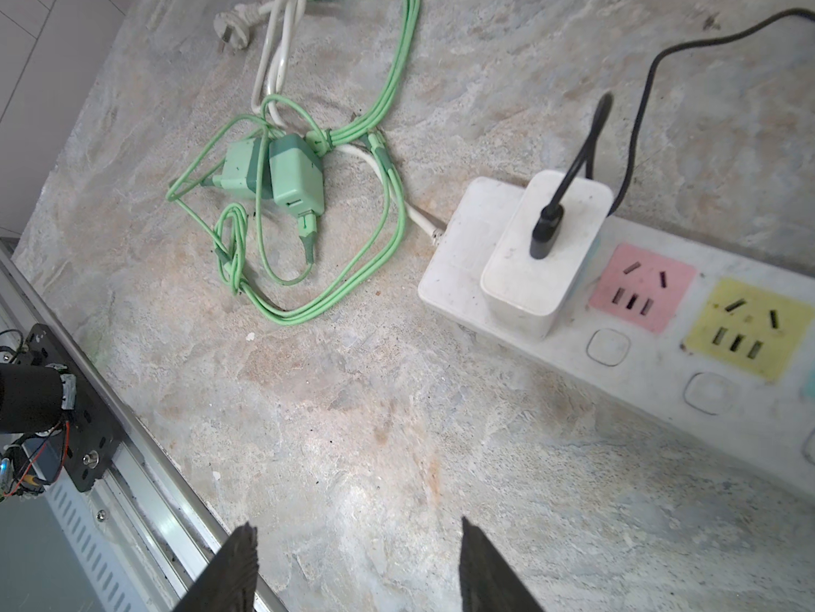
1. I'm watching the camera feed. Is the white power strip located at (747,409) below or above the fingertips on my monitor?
Above
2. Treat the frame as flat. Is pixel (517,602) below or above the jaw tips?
Below
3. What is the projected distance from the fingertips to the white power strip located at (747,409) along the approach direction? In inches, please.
2.6 in
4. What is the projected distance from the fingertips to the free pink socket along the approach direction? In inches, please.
4.3 in
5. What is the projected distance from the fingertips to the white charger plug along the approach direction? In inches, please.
3.1 in
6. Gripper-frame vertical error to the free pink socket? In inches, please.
Up by 1.2 in
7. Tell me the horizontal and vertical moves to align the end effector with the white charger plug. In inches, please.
Right by 2.8 in, up by 1.5 in
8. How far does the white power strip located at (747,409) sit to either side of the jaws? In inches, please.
Right by 6.7 in
